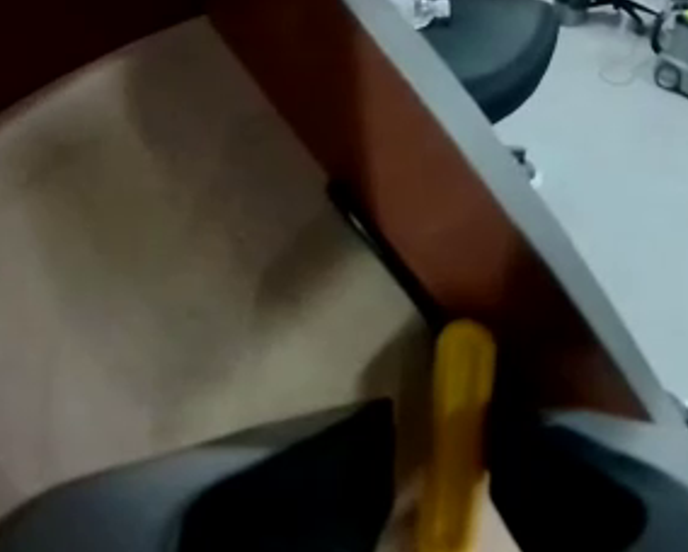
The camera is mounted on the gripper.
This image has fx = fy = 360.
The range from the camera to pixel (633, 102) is 100.1 cm.
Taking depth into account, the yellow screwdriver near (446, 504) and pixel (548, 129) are 119.5 cm apart.
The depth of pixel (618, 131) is 92.6 cm.
